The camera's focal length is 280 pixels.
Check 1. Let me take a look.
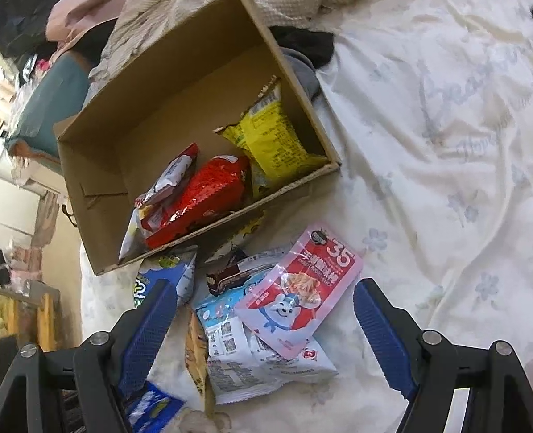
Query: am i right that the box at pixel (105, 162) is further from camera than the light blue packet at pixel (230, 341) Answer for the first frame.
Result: yep
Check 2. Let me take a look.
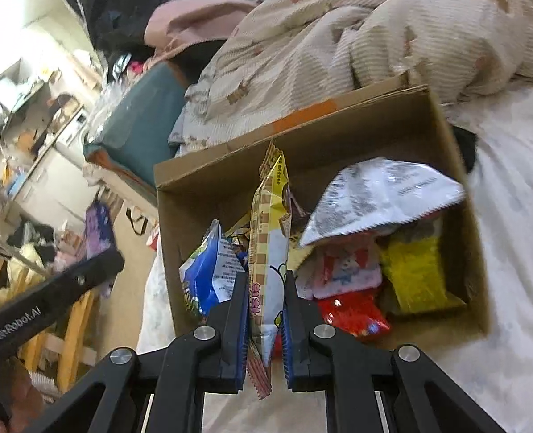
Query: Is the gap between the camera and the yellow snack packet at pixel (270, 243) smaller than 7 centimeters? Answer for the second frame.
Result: nope
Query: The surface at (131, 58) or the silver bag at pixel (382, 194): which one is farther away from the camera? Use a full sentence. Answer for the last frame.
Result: Seen from the camera, of the surface at (131, 58) and the silver bag at pixel (382, 194) the further one is the surface at (131, 58).
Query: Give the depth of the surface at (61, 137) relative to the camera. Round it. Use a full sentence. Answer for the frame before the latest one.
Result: From the lens, the surface at (61, 137) is about 26 centimeters away.
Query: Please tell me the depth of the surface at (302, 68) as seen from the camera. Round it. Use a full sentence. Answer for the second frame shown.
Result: From where the picture was taken, the surface at (302, 68) is about 44 centimeters away.
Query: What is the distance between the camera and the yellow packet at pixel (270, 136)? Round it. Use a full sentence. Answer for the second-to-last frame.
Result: Relative to the camera, the yellow packet at pixel (270, 136) sits at a depth of 23 centimeters.
